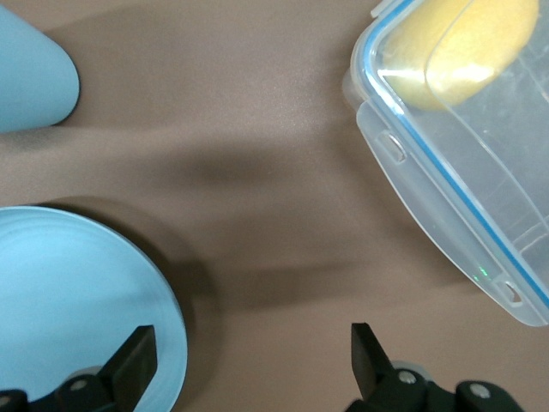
1. So how far away from us is the spot at x=325, y=324 in this picture? Reply in plain English.
I'd say 25.5 centimetres.
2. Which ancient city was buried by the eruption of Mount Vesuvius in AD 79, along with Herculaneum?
Pompeii
3. Could you tell me how far apart the blue plate at x=77, y=309 and the spot at x=532, y=257 really are? Reply in plain English.
About 30.9 centimetres apart.
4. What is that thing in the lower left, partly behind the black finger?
It's a round, light blue plate or shallow dish.
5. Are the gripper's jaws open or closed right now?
The gripper is open, with a wide gap between its two black fingers.
6. How far is the spot at x=139, y=269 from the spot at x=186, y=63? Reply in plain English.
About 14.7 centimetres apart.
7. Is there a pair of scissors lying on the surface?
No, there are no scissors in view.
